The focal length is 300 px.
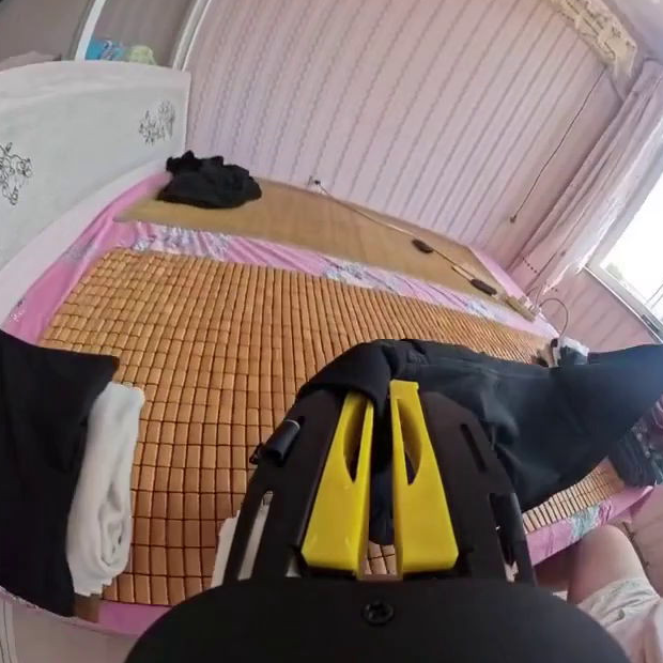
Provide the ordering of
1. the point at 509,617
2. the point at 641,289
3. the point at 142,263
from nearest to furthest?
the point at 509,617 → the point at 142,263 → the point at 641,289

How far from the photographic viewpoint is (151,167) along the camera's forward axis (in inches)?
48.78

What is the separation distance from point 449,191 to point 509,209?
55.9cm

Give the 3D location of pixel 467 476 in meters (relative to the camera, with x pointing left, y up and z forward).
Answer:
(-0.036, -0.039, 0.069)

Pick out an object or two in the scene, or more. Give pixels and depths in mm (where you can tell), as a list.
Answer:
- black long pants (536, 407)
- bed (226, 354): 635 mm

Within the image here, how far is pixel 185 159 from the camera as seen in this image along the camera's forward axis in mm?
1387

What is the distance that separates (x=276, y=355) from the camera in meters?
0.673

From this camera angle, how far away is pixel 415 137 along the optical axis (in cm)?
170.5

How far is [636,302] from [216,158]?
288.8 centimetres

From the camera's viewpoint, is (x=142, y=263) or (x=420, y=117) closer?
(x=142, y=263)

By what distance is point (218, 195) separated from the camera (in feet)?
4.262

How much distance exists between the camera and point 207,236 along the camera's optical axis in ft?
3.366

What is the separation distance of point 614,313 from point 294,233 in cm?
212.7

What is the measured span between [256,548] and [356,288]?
1.006 metres

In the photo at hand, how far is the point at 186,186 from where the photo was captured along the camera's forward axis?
122.9cm

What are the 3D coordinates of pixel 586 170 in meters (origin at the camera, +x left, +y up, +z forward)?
(-1.881, 1.372, 1.635)

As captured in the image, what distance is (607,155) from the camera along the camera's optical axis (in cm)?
143.4

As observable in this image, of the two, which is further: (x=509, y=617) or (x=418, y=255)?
(x=418, y=255)
